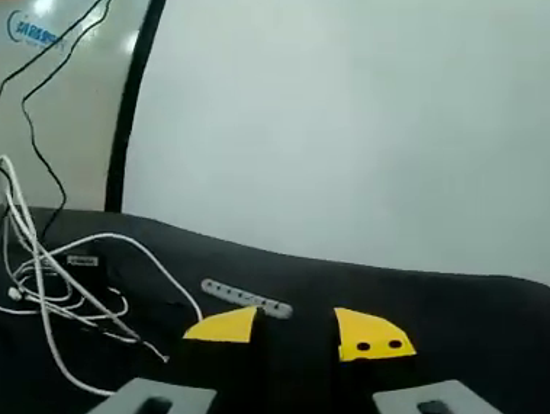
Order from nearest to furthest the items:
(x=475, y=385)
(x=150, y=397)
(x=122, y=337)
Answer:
1. (x=150, y=397)
2. (x=475, y=385)
3. (x=122, y=337)

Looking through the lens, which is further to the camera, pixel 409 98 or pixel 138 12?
pixel 138 12

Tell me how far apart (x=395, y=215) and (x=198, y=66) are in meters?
0.712

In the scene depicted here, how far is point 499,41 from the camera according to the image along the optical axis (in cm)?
43.3

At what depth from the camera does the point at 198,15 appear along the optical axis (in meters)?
0.871

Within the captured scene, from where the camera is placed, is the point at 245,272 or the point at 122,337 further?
the point at 245,272

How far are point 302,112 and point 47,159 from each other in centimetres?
81.8

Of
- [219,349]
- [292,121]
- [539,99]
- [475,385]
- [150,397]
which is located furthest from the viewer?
[292,121]

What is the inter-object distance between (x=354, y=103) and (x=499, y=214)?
14.83 inches

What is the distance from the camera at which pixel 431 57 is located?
0.516m

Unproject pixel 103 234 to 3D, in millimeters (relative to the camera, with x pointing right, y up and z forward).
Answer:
(-352, -66, 560)

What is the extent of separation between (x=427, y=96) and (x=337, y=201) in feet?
0.939

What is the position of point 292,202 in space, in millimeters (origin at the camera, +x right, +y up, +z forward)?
(39, 10, 683)

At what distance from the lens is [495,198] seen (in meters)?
0.462

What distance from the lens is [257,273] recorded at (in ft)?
1.584

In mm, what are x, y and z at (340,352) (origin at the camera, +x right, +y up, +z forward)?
(18, -44, 83)

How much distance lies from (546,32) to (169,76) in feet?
3.554

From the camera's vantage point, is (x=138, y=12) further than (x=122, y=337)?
Yes

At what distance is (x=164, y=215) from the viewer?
0.900 m

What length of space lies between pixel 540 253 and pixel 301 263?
0.477 meters

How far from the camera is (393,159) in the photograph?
0.568m

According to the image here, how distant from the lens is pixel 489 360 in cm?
18.9

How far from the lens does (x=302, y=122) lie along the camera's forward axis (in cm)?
67.0
